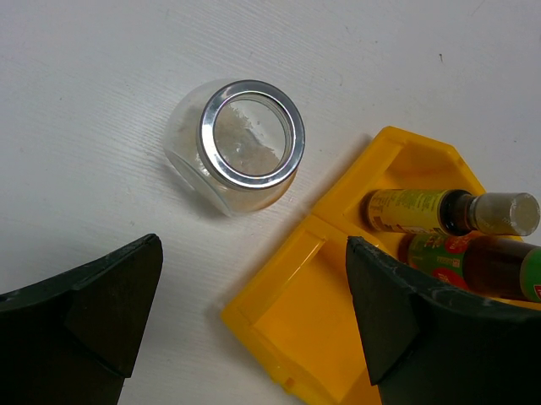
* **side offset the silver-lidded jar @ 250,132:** Left: 0.4 centimeters
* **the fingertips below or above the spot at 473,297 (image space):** Above
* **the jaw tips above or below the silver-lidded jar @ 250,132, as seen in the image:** Below
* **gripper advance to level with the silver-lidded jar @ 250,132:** 8.4 centimeters
